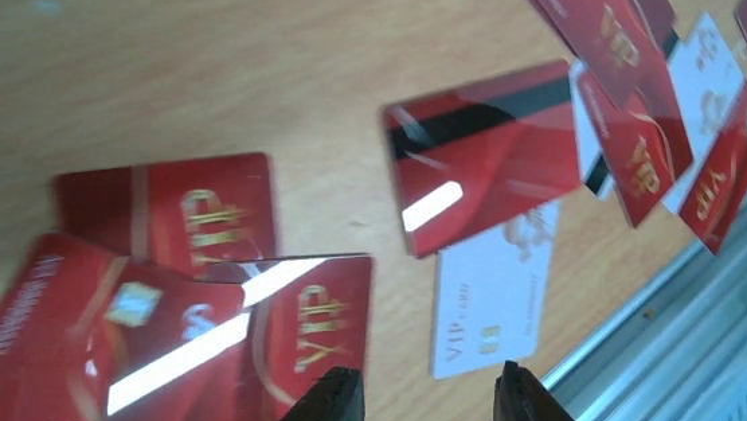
As viewed by the camera, the gripper fingers sit, relative to the white card @ (493, 273), on the left.
Toward the red VIP credit card @ (186, 215), the white card @ (493, 273) needs a camera-frame move of 3.6 inches left, 0.9 inches up and 2.6 inches back.
